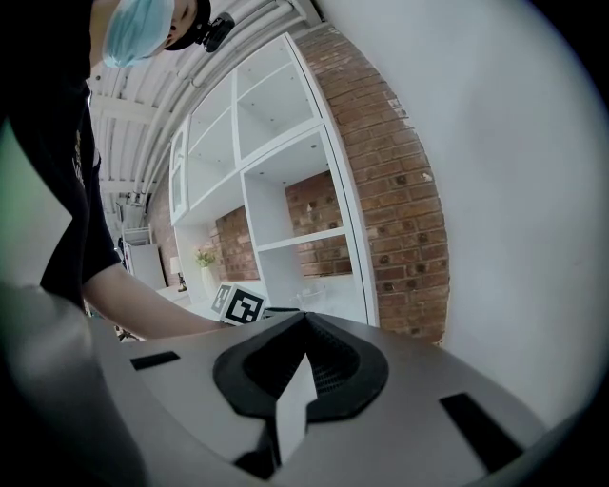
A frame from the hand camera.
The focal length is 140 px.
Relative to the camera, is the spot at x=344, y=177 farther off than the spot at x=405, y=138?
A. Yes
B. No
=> B
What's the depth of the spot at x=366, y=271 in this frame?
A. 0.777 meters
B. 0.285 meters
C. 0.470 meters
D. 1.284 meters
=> B
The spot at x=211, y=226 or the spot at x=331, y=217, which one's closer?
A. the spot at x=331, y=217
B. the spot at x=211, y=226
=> A
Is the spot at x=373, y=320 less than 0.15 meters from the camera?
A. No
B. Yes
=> A
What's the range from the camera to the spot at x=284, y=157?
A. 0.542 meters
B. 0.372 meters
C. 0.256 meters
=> B
